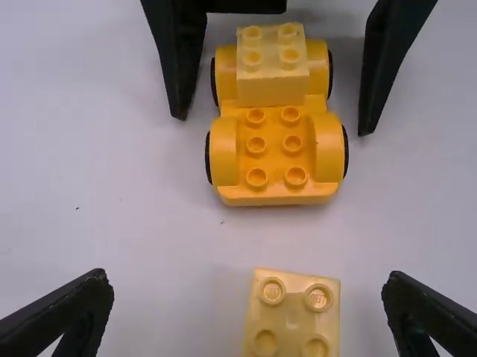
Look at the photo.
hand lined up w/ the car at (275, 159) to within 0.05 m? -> yes
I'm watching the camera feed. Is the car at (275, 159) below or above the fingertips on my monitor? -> above
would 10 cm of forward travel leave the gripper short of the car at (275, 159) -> no
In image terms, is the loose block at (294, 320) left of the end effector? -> no
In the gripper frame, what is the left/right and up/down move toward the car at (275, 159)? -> right 0.013 m, up 0.025 m
